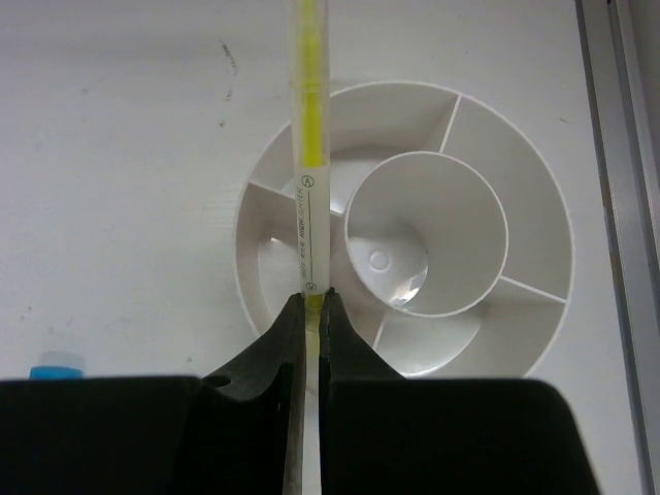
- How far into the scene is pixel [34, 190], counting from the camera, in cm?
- From where the picture was taken, pixel [34, 190] is about 25.6 centimeters away.
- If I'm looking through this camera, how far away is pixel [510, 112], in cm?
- The depth of pixel [510, 112] is 29.0 centimeters.
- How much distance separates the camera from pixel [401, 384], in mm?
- Pixel [401, 384] is at a depth of 33 millimeters.
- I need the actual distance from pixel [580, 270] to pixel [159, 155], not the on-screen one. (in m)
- A string stretched from pixel [580, 270] to pixel [159, 155] would measure 0.294 meters.
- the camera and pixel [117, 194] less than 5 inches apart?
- nope
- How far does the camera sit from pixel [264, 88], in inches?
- The z-distance from the camera to pixel [264, 88] is 10.9 inches.
